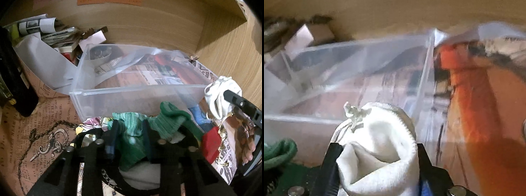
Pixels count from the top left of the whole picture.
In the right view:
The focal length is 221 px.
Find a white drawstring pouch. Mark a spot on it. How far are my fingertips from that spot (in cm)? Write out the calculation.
Where the fingertips would meet: at (377, 156), depth ≈ 12.9 cm
White drawstring pouch: at (380, 146), depth ≈ 10.9 cm
Forward = object depth - fingertip depth = 10.9 - 12.9 = -2.0 cm
Right of the fingertips ≈ 0.2 cm
Down from the fingertips ≈ -1.2 cm
Straight-line distance = √(forward² + right² + down²) = √((-2.0)² + 0.2² + (-1.2)²) = 2.3 cm
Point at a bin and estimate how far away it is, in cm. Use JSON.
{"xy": [323, 124], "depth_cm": 17.1}
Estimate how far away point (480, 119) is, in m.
0.219
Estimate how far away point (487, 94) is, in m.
0.246
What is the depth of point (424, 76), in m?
0.187
